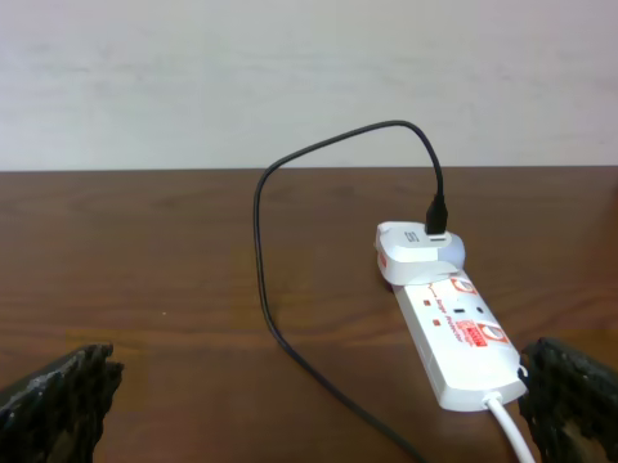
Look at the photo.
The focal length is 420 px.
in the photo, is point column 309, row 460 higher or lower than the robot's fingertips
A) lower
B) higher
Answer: A) lower
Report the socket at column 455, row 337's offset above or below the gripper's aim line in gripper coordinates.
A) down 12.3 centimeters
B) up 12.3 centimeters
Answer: A) down 12.3 centimeters
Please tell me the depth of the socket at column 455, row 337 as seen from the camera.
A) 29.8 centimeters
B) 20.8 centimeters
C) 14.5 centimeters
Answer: A) 29.8 centimeters
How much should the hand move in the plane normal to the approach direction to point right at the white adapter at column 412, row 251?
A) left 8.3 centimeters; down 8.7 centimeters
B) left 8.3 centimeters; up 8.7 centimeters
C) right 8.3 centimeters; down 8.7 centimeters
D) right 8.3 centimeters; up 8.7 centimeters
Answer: C) right 8.3 centimeters; down 8.7 centimeters
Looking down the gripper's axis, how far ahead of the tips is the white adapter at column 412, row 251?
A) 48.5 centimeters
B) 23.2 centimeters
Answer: B) 23.2 centimeters
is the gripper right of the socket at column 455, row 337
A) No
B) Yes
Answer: A) No
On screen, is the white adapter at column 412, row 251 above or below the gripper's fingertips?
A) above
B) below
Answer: A) above
